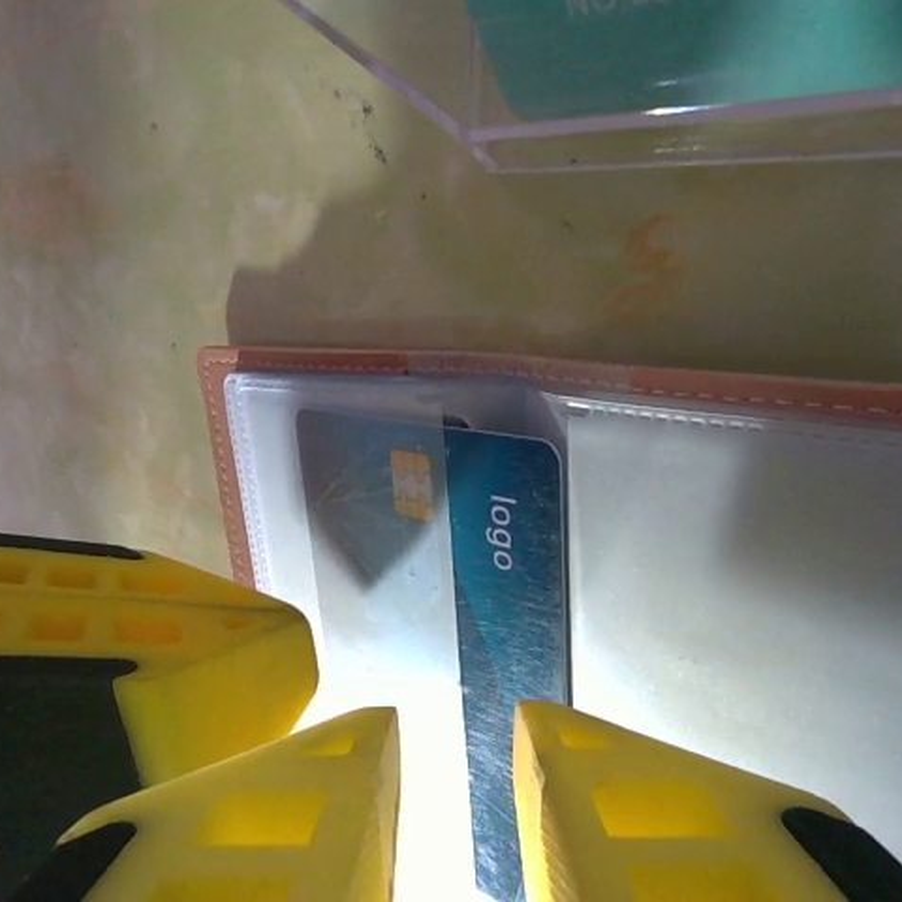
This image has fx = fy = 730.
Which way should a wrist camera swing, left or right, to re-center its view from the teal card located at (664, 47) to the blue credit card located at (504, 621)?
a: right
b: left
b
Is the teal card located at (664, 47) the wrong answer to 'which is more to the right in this image, the teal card located at (664, 47) or the blue credit card located at (504, 621)?'
a: no
b: yes
a
